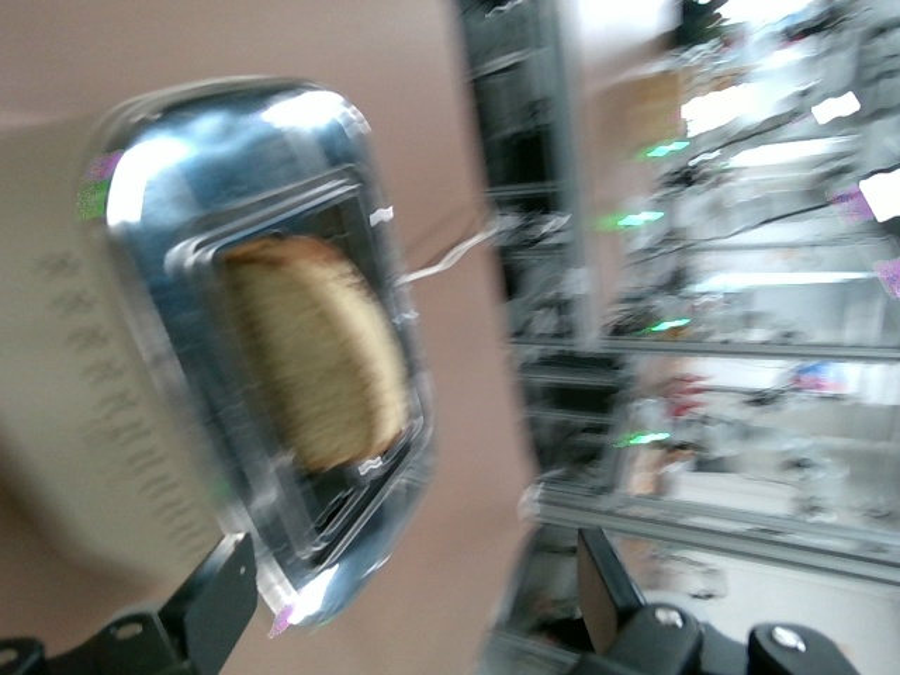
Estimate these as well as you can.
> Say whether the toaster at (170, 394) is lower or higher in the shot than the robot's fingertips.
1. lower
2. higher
2
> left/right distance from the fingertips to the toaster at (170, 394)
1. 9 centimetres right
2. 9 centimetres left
2
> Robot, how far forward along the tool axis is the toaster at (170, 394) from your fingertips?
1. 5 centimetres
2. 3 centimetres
2
